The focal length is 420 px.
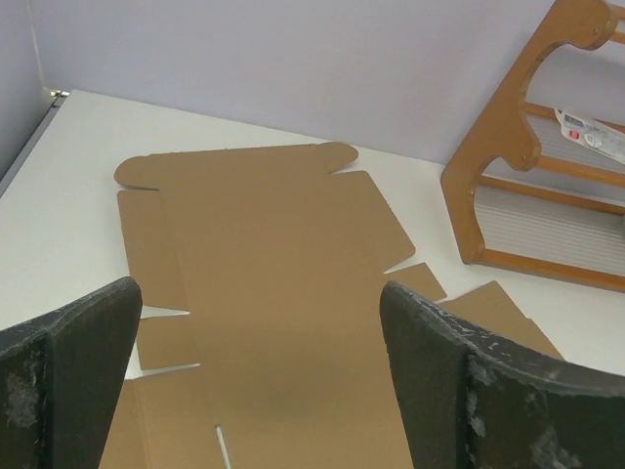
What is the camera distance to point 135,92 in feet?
2.042

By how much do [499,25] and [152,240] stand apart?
1.689 ft

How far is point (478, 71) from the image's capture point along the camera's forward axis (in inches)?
24.06

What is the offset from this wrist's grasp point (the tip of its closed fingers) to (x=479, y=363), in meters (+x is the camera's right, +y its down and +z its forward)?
(0.050, 0.006, -0.068)

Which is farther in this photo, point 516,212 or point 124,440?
point 516,212

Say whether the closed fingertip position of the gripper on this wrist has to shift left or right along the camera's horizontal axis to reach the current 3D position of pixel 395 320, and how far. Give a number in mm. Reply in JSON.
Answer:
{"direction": "right", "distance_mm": 45}

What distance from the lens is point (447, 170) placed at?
69.7 centimetres

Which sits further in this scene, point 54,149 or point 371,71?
point 371,71

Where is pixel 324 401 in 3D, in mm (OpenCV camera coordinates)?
(11, 165, 417)

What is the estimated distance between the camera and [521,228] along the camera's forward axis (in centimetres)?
67.8

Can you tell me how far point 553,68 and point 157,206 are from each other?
565 mm

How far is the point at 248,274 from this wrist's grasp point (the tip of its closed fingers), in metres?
0.346

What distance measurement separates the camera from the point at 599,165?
0.575 m

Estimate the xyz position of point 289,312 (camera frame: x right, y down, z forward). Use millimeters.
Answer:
(-27, 87, 471)

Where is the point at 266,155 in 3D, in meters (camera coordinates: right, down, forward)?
(-0.070, -0.117, 0.627)

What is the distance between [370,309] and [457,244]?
0.193 metres

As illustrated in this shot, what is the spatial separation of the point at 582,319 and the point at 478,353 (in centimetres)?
60.8

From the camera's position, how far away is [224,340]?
42.7 cm

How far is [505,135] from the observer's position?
22.43 inches

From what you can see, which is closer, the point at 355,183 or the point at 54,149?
the point at 54,149

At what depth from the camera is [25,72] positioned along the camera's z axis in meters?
0.546

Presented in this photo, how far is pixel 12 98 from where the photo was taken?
0.523 meters

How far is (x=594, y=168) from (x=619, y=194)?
0.285 metres

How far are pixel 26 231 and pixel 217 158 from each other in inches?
10.24

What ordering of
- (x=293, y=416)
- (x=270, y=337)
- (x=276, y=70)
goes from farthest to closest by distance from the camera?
1. (x=276, y=70)
2. (x=270, y=337)
3. (x=293, y=416)

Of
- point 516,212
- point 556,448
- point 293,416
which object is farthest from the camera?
point 516,212

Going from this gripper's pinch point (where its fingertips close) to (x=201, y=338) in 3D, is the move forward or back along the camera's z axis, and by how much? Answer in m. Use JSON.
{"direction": "forward", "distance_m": 0.273}
